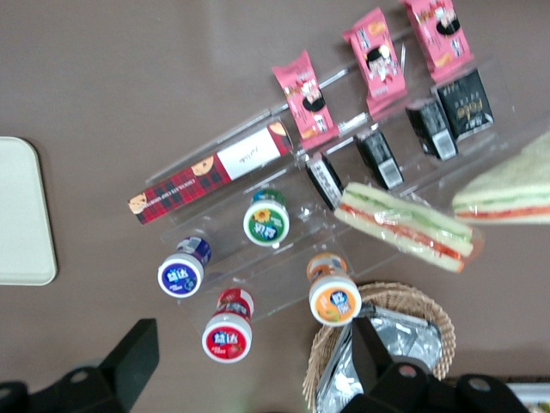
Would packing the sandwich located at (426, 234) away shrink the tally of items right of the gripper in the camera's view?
yes
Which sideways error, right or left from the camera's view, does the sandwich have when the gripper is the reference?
right
